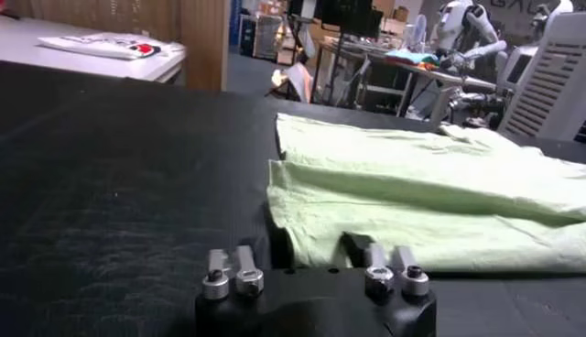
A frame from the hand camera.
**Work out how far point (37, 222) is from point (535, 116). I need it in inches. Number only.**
66

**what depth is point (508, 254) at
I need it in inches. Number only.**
10

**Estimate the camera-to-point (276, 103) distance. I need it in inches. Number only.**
23

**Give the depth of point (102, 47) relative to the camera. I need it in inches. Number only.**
28

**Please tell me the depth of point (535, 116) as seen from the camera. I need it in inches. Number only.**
52

